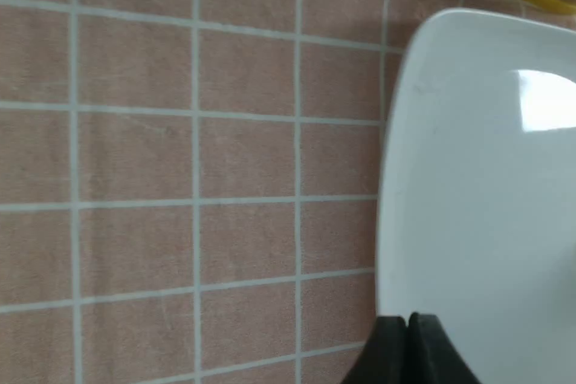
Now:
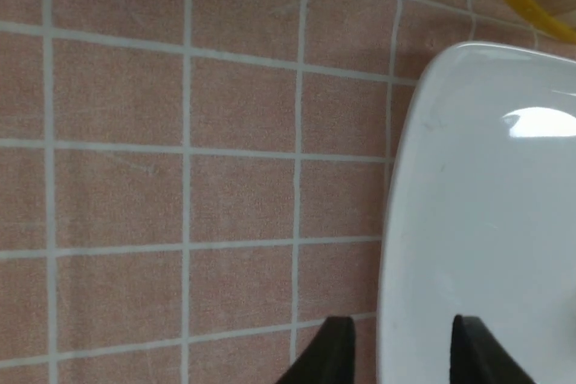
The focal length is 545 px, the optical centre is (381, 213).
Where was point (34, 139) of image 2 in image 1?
[60, 103]
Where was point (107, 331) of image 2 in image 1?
[128, 277]
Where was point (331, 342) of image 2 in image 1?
on the gripper
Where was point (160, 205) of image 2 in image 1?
[172, 164]
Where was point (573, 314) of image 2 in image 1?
[570, 272]
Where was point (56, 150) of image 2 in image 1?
[79, 112]
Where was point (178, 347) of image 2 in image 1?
[191, 295]
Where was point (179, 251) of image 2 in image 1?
[190, 206]
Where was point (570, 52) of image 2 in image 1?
[557, 21]
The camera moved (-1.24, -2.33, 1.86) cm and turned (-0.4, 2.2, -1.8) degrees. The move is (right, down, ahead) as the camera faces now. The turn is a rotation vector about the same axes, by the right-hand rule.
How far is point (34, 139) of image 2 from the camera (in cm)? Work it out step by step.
In image 1: (60, 103)
Lens distortion: small
Corrected for the turn = (60, 103) rotated by (0.4, -2.2, 1.8) degrees = (34, 86)
Parallax in y = 86 - 139 = -53 px
Pixels from centre = 86 - 213 = -127 px
Depth = (focal length × move down - pixels from centre × move ahead) / parallax = (545 × (-2.33) - (-127) × 1.86) / (-53) = (-1269.85 - (-236.22)) / (-53) = -1033.63 / (-53) = 19.5 cm
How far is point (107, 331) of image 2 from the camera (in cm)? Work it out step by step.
In image 1: (128, 277)
Lens distortion: small
Corrected for the turn = (128, 277) rotated by (0.4, -2.2, 1.8) degrees = (100, 266)
Parallax in y = 266 - 331 = -65 px
Pixels from centre = 266 - 213 = 53 px
Depth = (focal length × move down - pixels from centre × move ahead) / parallax = (545 × (-2.33) - 53 × 1.86) / (-65) = (-1269.85 - 98.58) / (-65) = -1368.43 / (-65) = 21.1 cm
